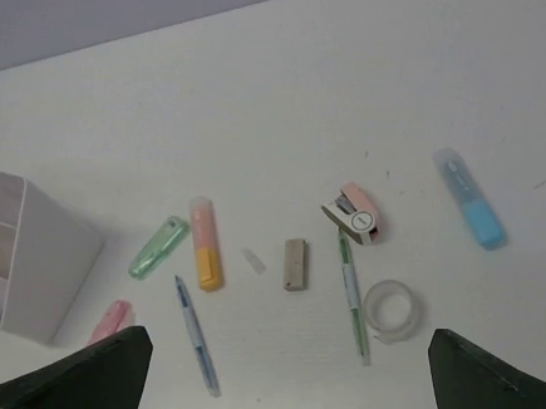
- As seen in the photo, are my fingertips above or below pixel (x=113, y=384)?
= above
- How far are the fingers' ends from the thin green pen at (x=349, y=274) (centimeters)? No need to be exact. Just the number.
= 34
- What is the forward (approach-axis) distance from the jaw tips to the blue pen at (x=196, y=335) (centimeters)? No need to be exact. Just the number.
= 20
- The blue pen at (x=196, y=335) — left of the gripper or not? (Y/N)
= Y
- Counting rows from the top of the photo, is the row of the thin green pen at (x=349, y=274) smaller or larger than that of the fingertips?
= smaller
